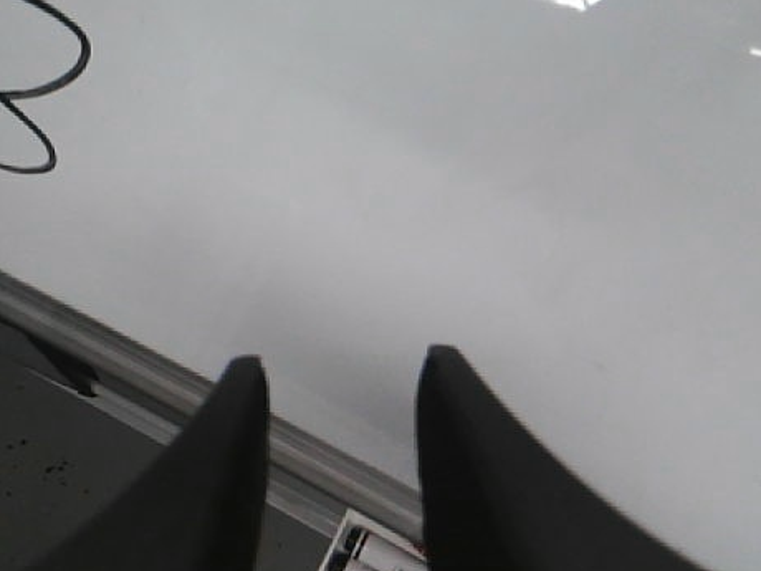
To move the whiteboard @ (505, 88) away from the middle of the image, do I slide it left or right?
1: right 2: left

1

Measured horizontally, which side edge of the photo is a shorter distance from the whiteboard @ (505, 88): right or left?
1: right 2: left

1

